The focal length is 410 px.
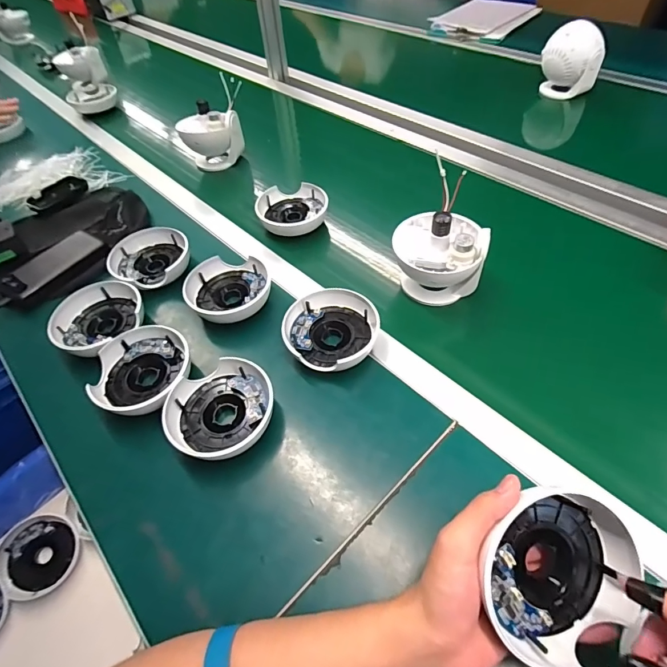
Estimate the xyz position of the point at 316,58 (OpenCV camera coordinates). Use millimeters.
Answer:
(-94, -1557, 2287)

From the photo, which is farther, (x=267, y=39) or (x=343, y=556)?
(x=267, y=39)

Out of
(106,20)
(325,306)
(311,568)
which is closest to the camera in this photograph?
(311,568)

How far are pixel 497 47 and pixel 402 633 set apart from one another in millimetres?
1360

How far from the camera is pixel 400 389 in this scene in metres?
0.48

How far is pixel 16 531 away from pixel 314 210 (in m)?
0.70

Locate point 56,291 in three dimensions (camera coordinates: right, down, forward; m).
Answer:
(-0.425, -0.064, 0.620)

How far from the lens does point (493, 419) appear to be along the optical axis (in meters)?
0.45

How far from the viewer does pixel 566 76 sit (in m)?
0.87

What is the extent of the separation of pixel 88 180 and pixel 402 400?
2.537 feet

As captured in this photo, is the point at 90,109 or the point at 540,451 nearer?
the point at 540,451

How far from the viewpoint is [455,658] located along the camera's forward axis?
276 millimetres

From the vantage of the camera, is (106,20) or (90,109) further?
(106,20)

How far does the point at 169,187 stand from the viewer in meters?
0.80

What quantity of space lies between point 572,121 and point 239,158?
0.75m

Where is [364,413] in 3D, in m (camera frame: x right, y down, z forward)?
(0.036, 0.092, 0.472)

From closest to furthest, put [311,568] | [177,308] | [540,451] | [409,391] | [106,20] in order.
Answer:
[311,568] < [540,451] < [409,391] < [177,308] < [106,20]

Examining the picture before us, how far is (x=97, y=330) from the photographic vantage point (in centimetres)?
56.5

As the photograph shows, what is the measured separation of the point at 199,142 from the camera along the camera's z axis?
2.564 feet

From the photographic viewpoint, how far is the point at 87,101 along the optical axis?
1050mm

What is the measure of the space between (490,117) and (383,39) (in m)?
1.45

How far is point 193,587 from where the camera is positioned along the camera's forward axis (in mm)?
373

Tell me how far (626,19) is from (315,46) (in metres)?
1.47
